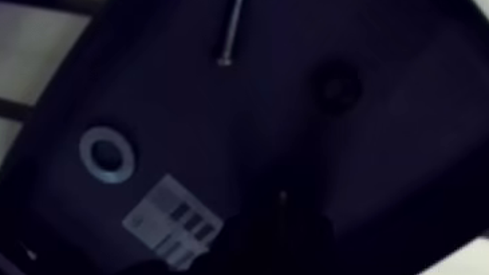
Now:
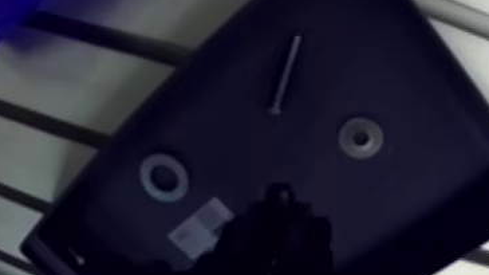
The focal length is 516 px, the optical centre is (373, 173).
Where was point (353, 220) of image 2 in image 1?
[337, 195]
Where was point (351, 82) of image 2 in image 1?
[322, 18]
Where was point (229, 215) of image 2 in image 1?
[188, 195]
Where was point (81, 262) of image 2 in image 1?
[32, 256]
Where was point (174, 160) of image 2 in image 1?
[116, 133]
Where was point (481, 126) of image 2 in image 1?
out of view
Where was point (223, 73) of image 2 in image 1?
[161, 20]
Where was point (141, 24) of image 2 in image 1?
out of view
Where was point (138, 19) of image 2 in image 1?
out of view
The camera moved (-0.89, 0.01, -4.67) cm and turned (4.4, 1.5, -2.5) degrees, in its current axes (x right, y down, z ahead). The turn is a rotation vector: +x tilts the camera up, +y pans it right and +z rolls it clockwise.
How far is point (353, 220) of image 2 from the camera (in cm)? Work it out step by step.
Same point in image 1: (337, 195)
Lens distortion: small
Corrected for the turn = (337, 195) rotated by (-4.4, -1.5, 2.5) degrees = (321, 233)
Shift in x = 321 - 353 = -32 px
Pixels from centre = 321 - 373 = -52 px
Depth = (focal length * move right - pixels from centre * move ahead) / shift = (516 * (-0.89) - (-52) * (-4.67)) / (-32) = (-459.24 - 242.84) / (-32) = -702.08 / (-32) = 21.9 cm
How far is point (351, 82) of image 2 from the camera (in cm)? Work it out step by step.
Same point in image 1: (322, 18)
Lens distortion: too large to triangulate
Depth: about 19.5 cm
